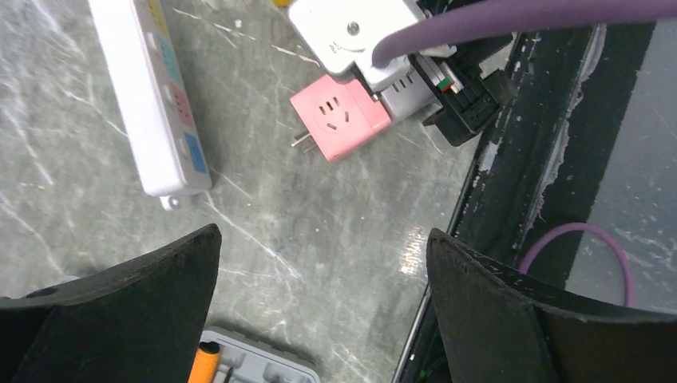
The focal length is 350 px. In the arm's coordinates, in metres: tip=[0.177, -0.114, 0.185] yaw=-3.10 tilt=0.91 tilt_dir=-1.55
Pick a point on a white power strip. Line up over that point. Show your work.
White power strip: at (130, 23)
Where the gripper would land: (327, 215)
Error right in the image: about -0.141 m
Error up in the image: about 0.139 m
Image right, in the arm's axes = (cos(yaw), sin(yaw)) = (cos(-3.10), sin(-3.10)) = (-0.999, -0.042)
Image up, in the arm's axes = (-sin(yaw), cos(yaw)) = (0.042, -0.999)
Move = error right * image right + error up * image up = -0.141 * (-0.999, -0.042) + 0.139 * (0.042, -0.999) = (0.147, -0.133) m
Target = tip + move = (0.177, -0.114) + (0.147, -0.133) = (0.324, -0.247) m
Distance to move = sqrt(0.147^2 + (-0.133)^2) = 0.198 m
Lined up before the move (within 0.02 m)? 0.198 >= 0.02, so no
